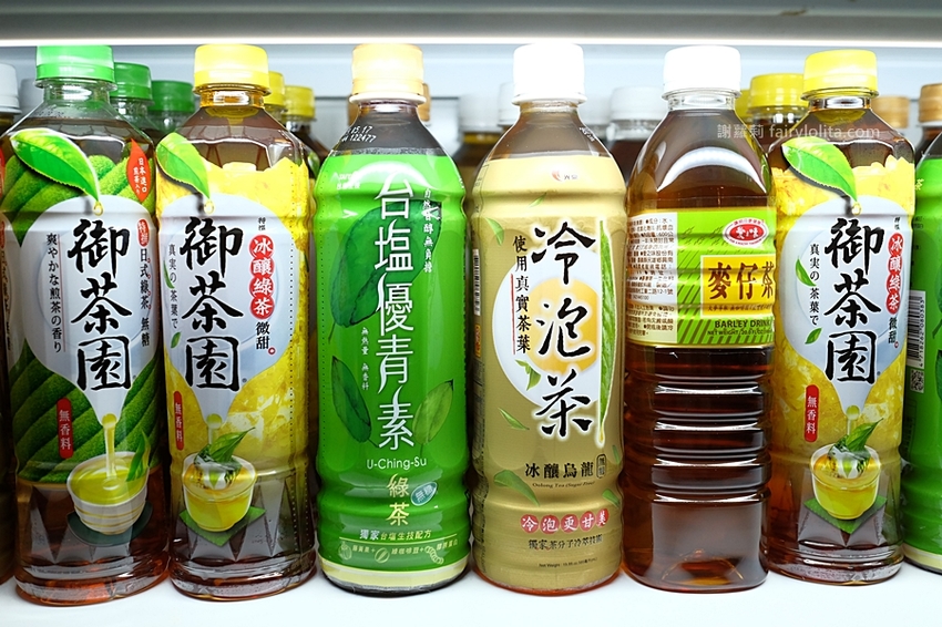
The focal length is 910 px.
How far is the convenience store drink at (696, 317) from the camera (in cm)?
40.3
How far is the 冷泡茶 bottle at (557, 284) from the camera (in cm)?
40.2
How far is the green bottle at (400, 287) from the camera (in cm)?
40.2
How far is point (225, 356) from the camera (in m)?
0.36
